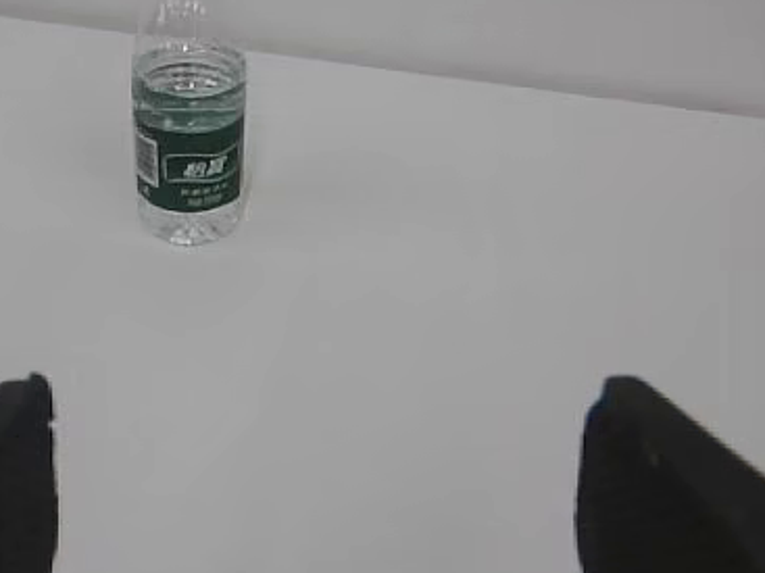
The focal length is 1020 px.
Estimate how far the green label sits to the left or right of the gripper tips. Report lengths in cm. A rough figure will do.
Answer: left: 6
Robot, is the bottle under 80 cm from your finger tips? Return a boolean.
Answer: True
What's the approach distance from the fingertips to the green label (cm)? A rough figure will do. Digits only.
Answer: 40
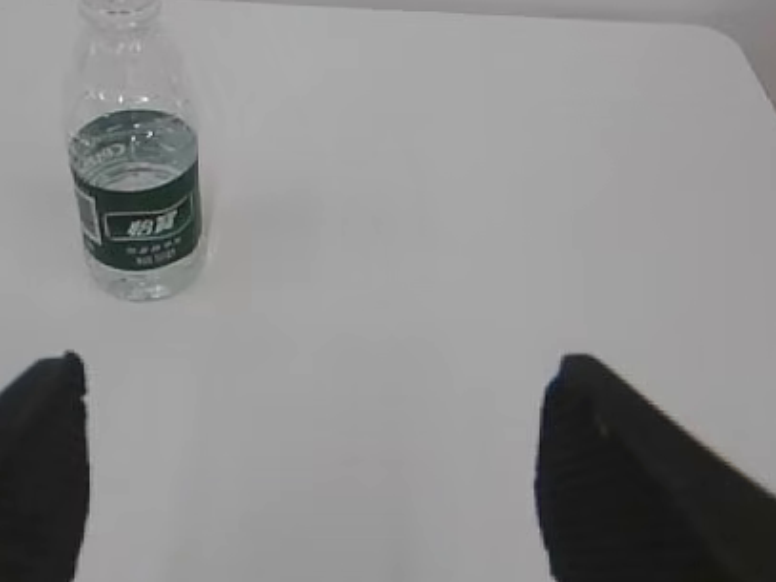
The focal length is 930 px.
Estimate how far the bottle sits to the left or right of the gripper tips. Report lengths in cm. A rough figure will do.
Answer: left: 7
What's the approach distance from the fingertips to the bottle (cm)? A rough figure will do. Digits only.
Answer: 29
